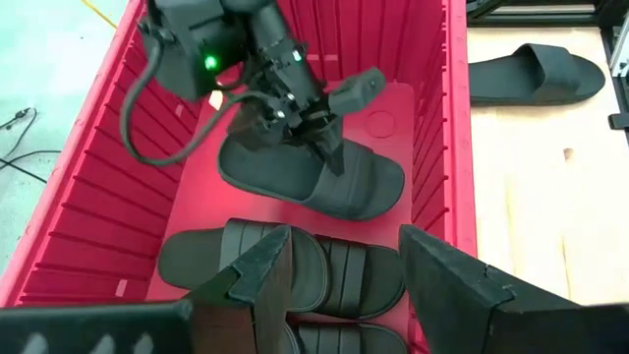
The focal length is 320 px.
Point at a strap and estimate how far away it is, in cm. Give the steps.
Pixel: (560, 82)
Edge pixels: (537, 44), (562, 96)
Size in the image = √((562 − 537)² + (96 − 44)²) = 58 px
Physical size ≈ 9.2 cm
Distance from the camera = focal length × physical size / size in the image = 320 × 9.2 / 58 = 50.8 cm
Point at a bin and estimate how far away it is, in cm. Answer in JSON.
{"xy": [116, 203], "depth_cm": 40.6}
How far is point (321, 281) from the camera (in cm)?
37.4
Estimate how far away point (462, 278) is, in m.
0.07
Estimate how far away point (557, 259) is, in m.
0.44
